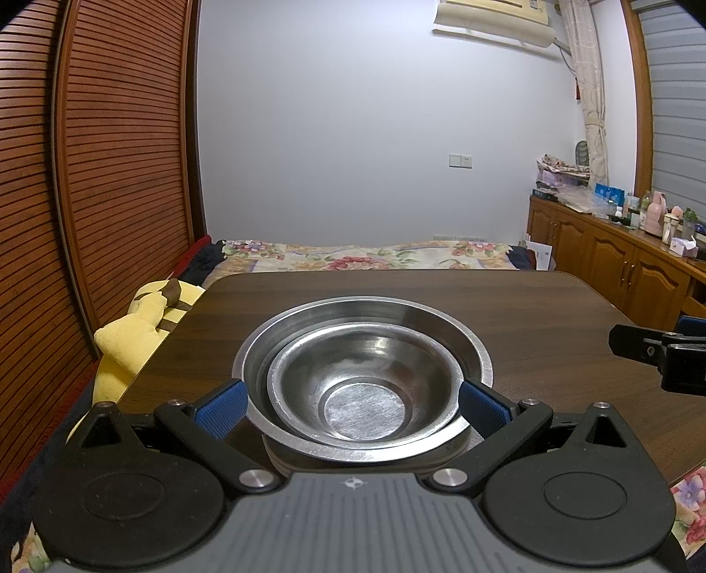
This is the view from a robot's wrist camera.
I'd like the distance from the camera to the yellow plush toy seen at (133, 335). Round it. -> 19 inches
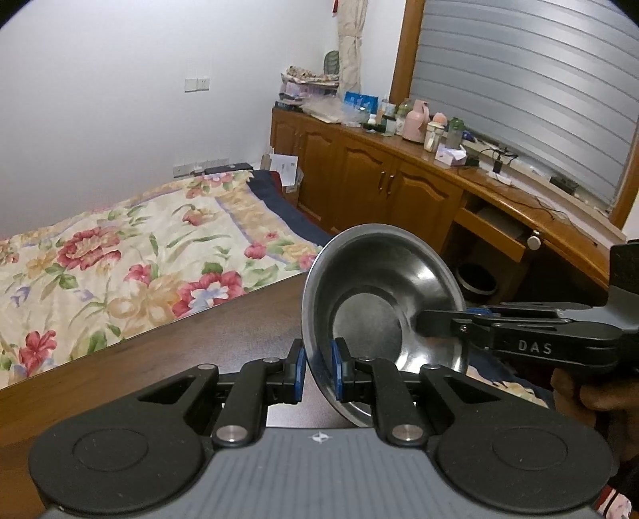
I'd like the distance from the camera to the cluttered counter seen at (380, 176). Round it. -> 54 inches
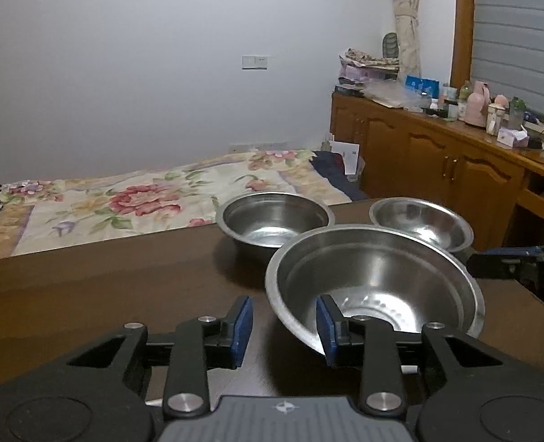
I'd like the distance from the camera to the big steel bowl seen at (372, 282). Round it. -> 12 inches
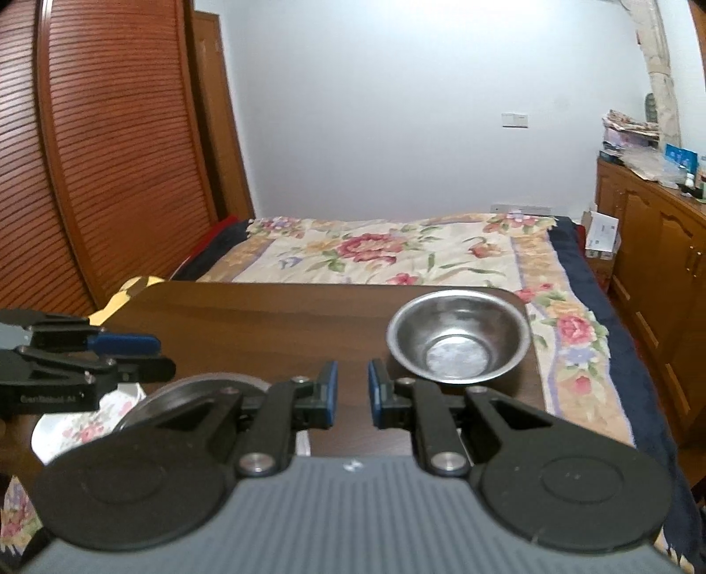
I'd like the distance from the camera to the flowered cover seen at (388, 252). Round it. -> 46 inches
